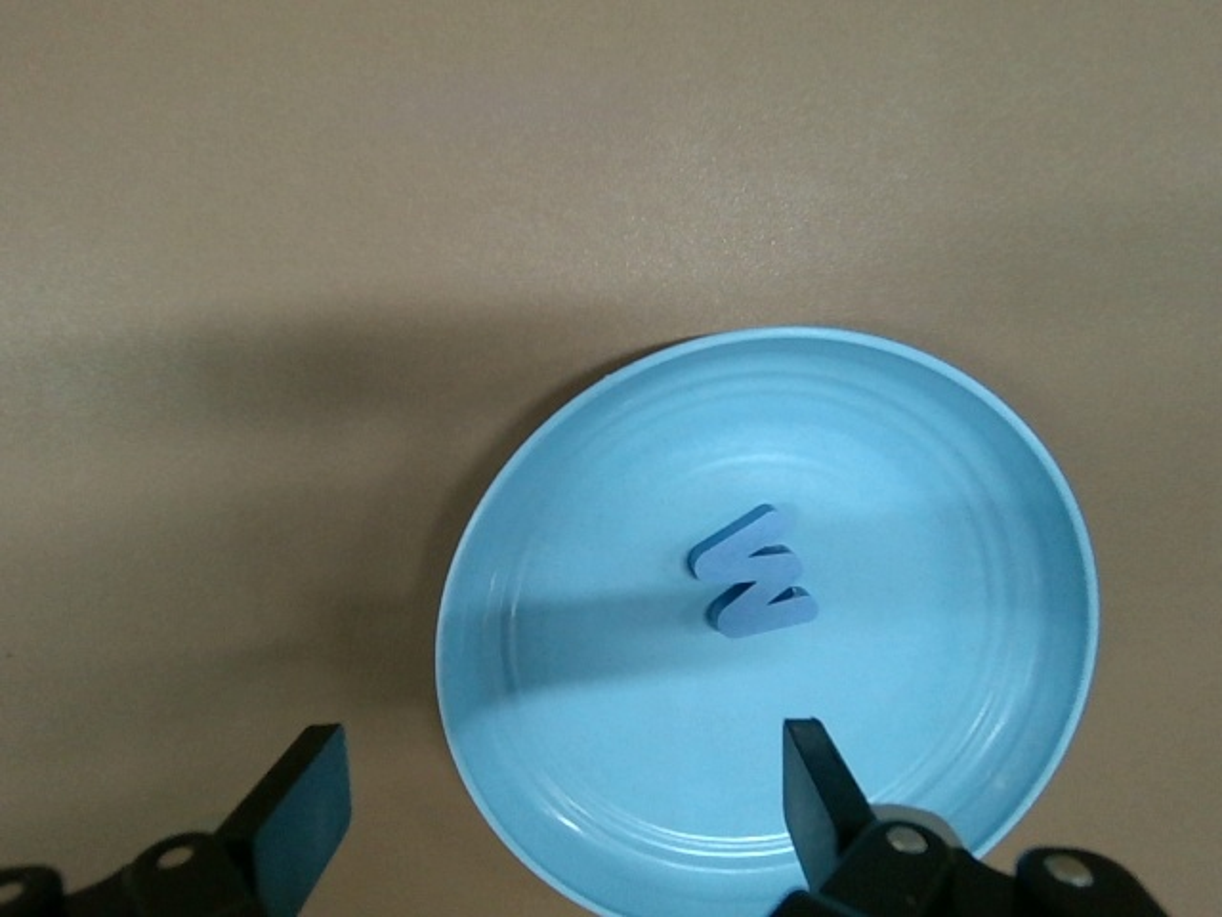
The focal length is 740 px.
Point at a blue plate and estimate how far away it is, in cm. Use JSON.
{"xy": [613, 726], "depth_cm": 24.0}
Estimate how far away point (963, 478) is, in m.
0.225
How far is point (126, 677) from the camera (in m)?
0.232
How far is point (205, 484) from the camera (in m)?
0.221
